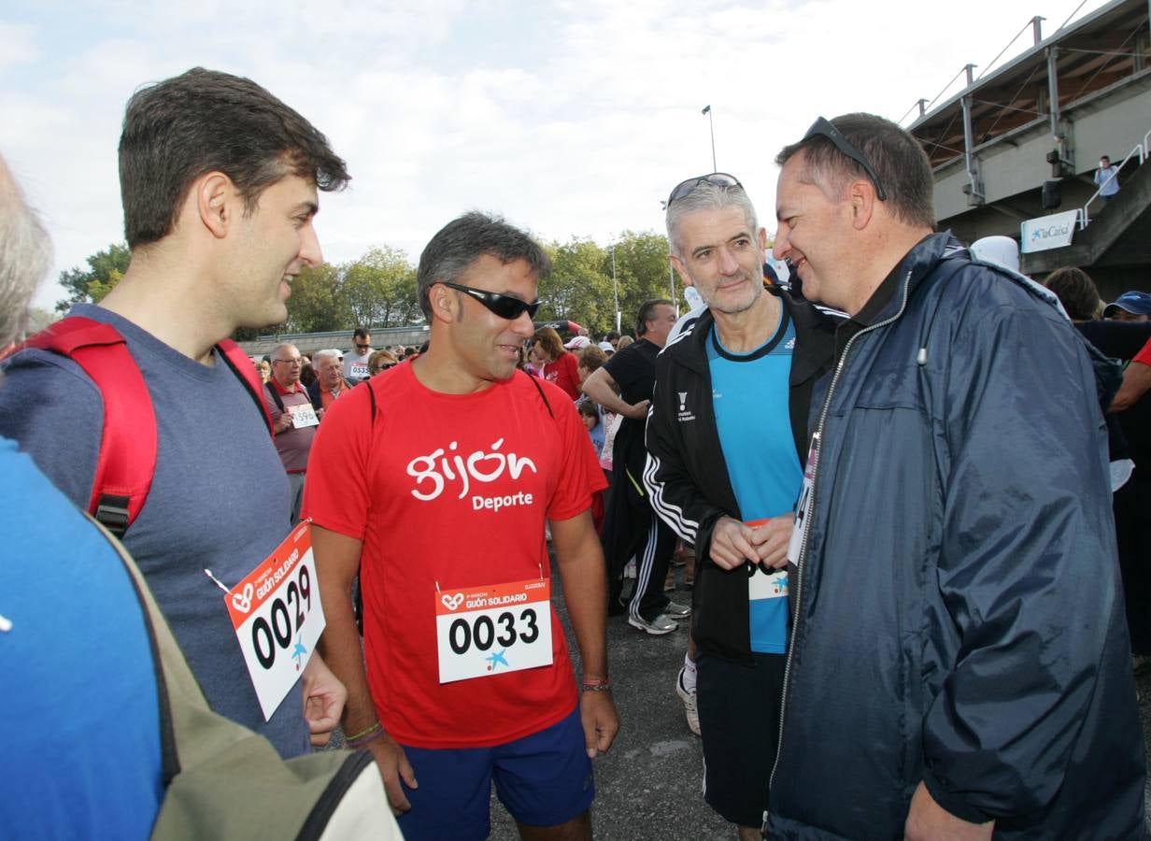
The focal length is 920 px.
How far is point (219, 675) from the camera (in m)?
1.08
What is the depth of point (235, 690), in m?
1.10
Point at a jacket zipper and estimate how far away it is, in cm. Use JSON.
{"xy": [809, 518], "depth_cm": 119.8}
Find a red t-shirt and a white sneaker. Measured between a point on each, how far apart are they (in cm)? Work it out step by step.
Red t-shirt: pixel (449, 537), depth ≈ 145.8 cm
White sneaker: pixel (689, 703), depth ≈ 231.2 cm
Offset across the image ≈ 71.5 cm
Depth offset = 231.2 - 145.8 = 85.4 cm
Distance = √(offset across the image² + depth offset²) = √(71.5² + 85.4²) = 111.4 cm
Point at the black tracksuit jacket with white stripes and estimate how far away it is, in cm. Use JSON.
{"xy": [705, 469], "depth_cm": 168.1}
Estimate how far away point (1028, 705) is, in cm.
97.2
